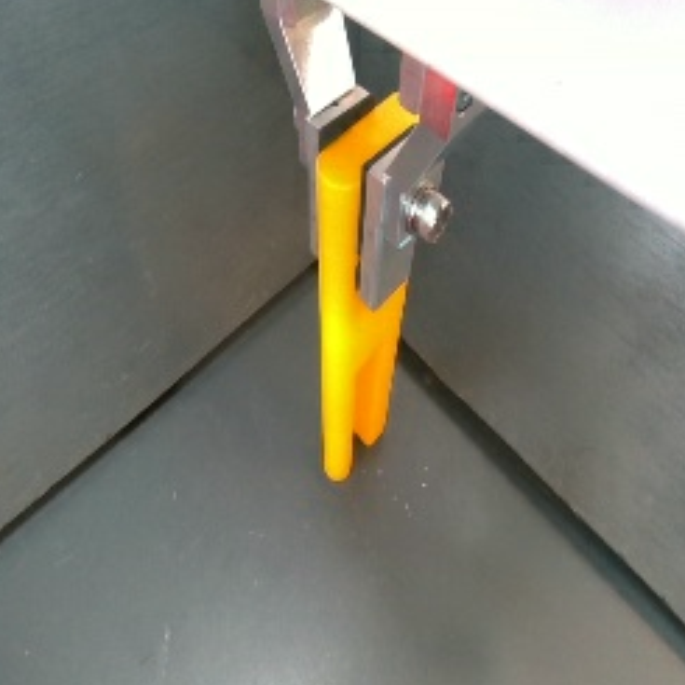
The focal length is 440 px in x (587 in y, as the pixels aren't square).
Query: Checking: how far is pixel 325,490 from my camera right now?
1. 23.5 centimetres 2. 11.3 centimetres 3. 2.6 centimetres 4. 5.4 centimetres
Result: 1
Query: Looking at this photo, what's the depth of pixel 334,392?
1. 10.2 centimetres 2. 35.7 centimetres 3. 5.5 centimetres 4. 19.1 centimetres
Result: 4
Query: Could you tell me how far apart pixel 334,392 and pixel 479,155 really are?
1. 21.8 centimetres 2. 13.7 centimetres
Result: 2
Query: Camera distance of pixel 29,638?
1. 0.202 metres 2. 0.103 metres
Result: 1
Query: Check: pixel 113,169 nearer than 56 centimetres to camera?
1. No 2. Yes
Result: 2
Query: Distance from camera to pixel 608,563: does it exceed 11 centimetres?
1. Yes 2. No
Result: 1
